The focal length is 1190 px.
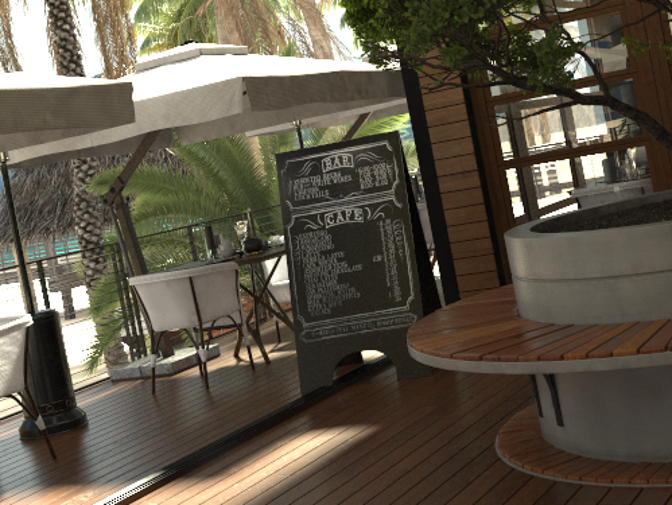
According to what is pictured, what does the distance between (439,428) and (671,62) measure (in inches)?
131

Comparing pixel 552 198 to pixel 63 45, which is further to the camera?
pixel 63 45

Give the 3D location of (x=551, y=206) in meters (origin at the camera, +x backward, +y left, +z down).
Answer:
(-8.07, -1.47, -0.31)

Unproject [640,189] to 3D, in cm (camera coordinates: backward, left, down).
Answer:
(-775, -200, -41)

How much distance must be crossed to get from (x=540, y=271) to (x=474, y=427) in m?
1.13

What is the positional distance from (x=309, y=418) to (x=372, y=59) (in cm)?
213

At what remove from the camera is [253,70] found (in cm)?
739

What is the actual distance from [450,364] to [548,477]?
563 millimetres

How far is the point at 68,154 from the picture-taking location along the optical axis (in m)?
9.10

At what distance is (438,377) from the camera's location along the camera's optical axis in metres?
6.64

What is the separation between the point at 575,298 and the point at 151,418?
3.54 meters

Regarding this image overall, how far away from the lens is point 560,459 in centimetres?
449

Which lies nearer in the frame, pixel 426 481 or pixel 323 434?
pixel 426 481

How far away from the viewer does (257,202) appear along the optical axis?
1524 cm

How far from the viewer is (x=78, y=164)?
1545 centimetres

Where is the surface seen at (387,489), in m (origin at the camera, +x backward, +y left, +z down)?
(-4.66, -0.20, 0.91)

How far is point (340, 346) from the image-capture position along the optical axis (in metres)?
6.91

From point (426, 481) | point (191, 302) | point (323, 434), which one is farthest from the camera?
point (191, 302)

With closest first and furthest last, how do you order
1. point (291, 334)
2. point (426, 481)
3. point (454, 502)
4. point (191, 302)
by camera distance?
point (454, 502) → point (426, 481) → point (191, 302) → point (291, 334)

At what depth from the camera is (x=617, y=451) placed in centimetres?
432

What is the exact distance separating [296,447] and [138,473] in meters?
0.78

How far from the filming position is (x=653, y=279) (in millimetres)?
4104

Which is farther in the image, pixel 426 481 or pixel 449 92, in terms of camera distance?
pixel 449 92
